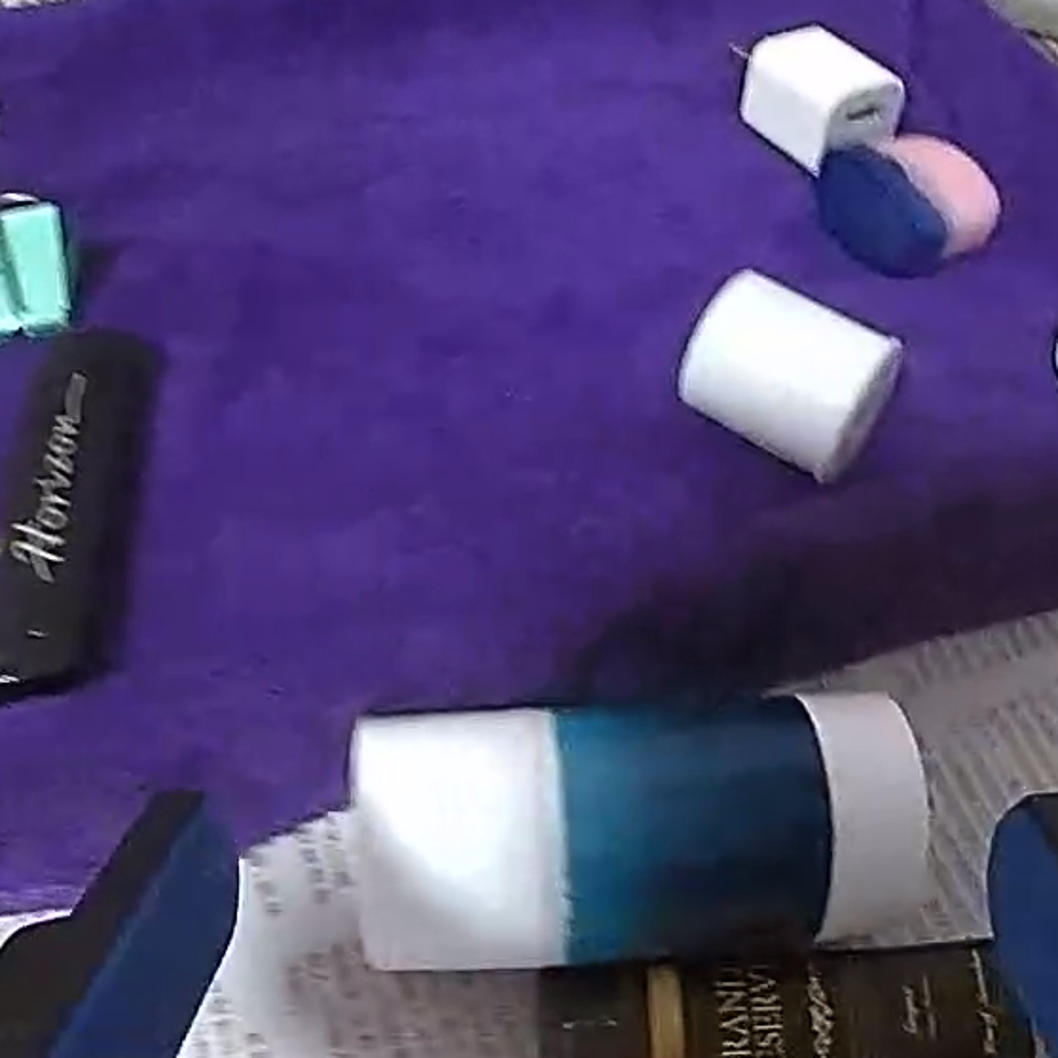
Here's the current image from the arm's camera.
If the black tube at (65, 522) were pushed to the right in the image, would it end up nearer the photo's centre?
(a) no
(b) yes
(b)
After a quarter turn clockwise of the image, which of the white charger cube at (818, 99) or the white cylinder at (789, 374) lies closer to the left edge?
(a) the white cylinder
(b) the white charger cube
(a)
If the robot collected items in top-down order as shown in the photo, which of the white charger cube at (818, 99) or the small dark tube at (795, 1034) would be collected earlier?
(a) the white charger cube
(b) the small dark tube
(a)
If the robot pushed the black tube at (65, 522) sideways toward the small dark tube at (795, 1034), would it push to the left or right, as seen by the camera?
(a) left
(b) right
(b)
